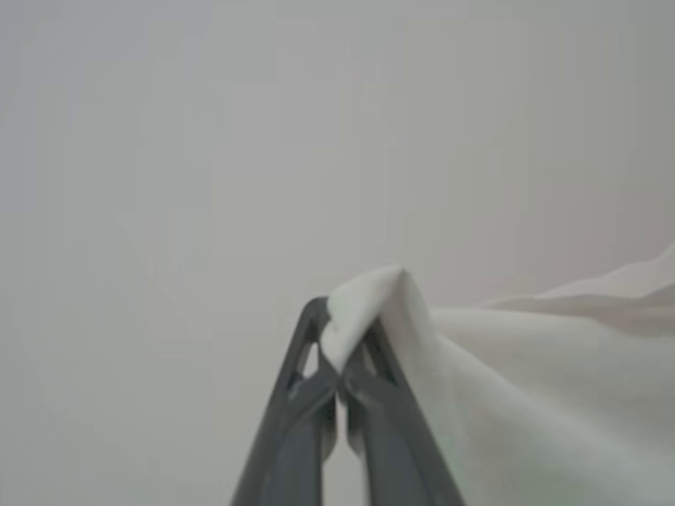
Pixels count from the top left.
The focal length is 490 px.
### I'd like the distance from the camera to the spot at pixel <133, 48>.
0.380 m.

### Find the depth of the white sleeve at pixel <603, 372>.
0.265 m.

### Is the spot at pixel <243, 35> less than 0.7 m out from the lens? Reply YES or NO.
YES.

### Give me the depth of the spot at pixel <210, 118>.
0.383 m.

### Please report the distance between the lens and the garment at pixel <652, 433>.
0.259 m.

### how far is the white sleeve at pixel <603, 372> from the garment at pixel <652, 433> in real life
0.039 m.

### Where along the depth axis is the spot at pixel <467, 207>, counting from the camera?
0.404 m.

